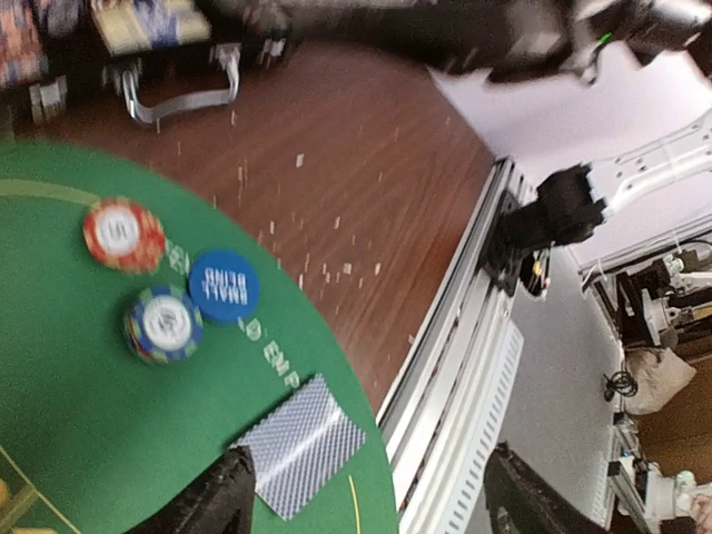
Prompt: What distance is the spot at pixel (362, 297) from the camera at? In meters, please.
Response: 0.306 meters

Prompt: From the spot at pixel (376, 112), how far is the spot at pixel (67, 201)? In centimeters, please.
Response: 33.9 centimeters

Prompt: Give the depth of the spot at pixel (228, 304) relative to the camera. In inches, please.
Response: 8.9 inches

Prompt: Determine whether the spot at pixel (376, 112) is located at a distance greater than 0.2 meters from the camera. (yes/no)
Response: yes

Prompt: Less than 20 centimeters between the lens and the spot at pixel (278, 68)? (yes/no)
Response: no

